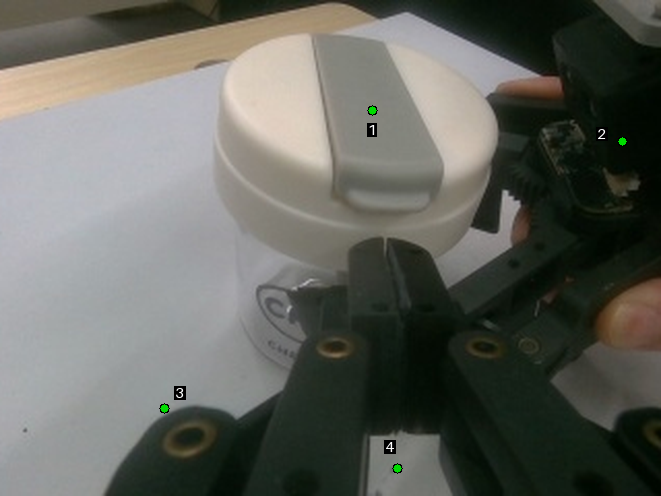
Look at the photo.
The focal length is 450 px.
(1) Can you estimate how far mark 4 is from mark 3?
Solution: ~9.3 cm.
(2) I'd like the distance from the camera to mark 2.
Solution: ~10.8 cm.
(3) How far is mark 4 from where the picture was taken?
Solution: ~17.0 cm.
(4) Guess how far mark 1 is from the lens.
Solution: ~11.6 cm.
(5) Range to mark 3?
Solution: ~17.4 cm.
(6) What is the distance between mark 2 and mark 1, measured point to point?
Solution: ~6.2 cm.
